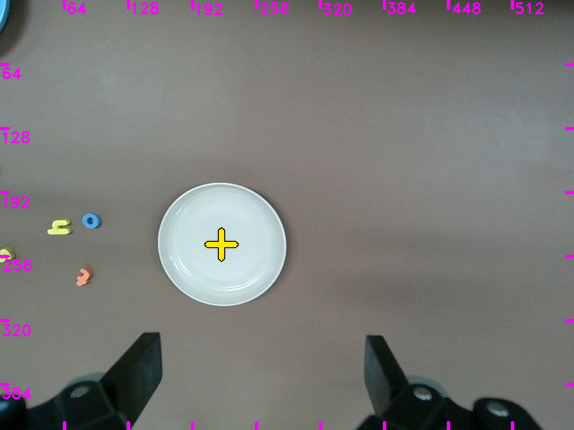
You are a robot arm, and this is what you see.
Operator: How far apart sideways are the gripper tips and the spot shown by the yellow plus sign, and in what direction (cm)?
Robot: left 9.3 centimetres
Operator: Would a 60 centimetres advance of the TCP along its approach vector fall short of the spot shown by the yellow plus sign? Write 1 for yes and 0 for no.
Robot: 0
